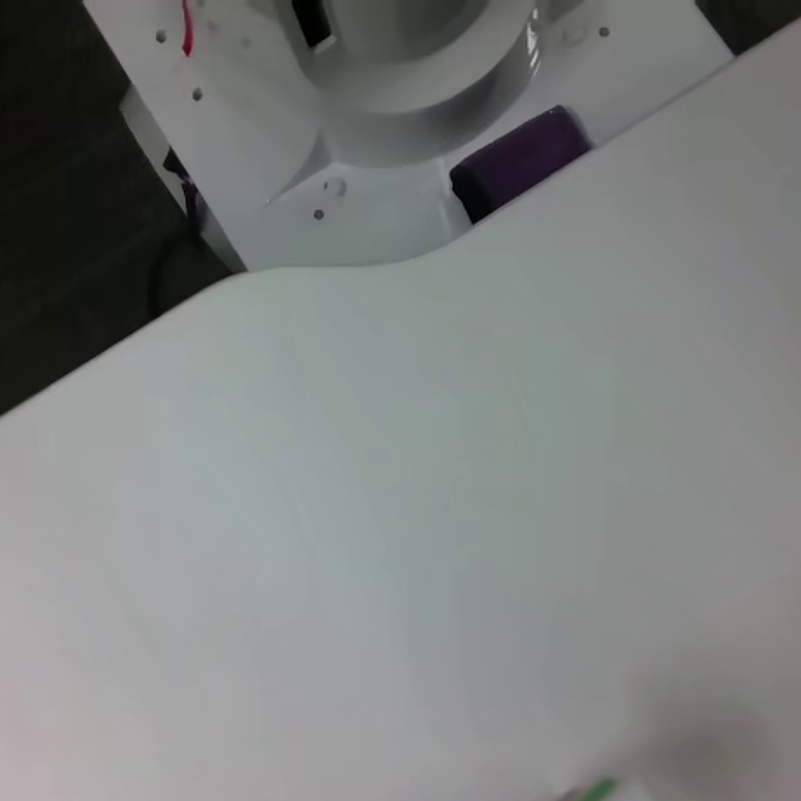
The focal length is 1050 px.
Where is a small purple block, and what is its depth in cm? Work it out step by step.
Pixel: (522, 153)
Edge pixels: (459, 197), (578, 123)
Span in pixels = √((578 - 459)² + (197 - 123)²) = 140 px
Real span ≈ 10.1 cm
Distance = focal length × real span / span in pixels = 1050 × 10.1 / 140 = 75.8 cm
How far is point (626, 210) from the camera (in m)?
0.268
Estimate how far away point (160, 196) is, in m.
1.094
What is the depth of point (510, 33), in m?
0.700
